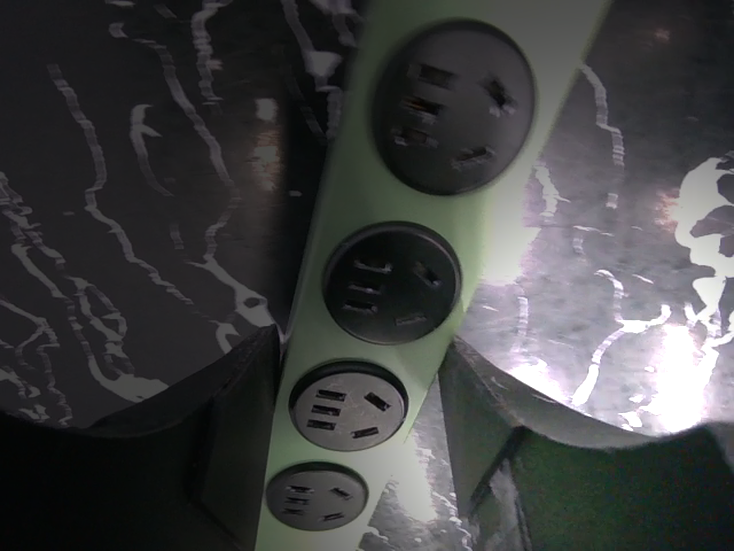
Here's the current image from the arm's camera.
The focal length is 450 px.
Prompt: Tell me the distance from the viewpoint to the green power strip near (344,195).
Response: Around 10.6 cm

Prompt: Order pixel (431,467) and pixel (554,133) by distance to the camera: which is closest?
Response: Pixel (554,133)

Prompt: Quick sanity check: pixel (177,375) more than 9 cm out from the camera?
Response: Yes

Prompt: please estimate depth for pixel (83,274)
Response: Around 15.6 cm

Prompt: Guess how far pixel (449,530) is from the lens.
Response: Around 21.6 cm

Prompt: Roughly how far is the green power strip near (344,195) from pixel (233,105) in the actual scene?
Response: Around 5.3 cm

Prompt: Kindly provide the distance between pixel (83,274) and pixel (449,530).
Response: Around 19.6 cm

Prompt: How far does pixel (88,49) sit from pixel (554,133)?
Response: Around 13.7 cm

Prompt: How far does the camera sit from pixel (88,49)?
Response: Around 12.5 cm

